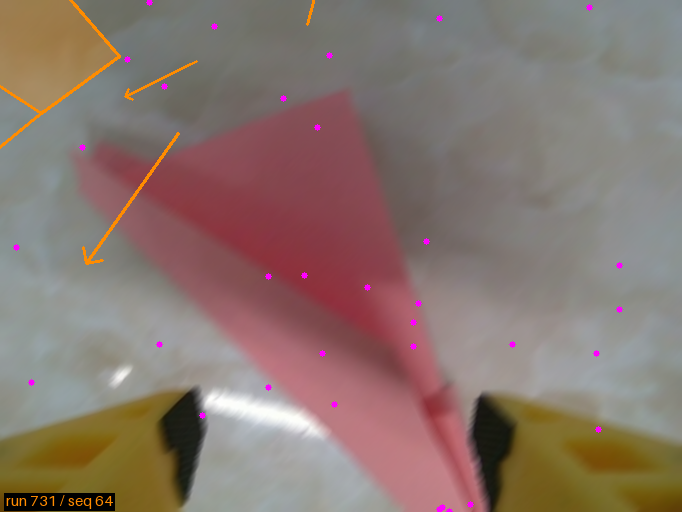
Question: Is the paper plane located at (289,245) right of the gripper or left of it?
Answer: To bring the tool in line with the paper plane located at (289,245), nudge it left.

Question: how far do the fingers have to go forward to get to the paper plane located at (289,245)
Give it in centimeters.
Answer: Looking down the gripper's axis, the fingertips are behind the paper plane located at (289,245) by 4.6 centimeters.

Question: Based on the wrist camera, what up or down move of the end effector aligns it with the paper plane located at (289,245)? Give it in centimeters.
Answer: In the gripper frame, the vertical correction needed to align with the paper plane located at (289,245) is 2.0 centimeters up.

